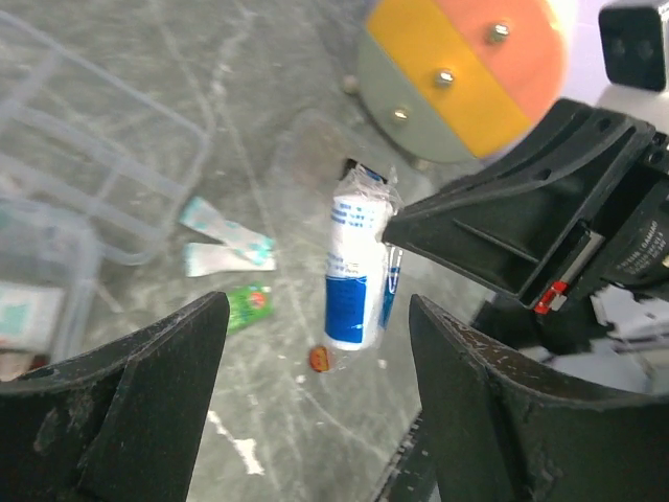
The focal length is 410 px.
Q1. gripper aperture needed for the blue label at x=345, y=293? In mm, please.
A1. around 21 millimetres

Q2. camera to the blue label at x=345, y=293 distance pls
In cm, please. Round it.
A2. around 21 centimetres

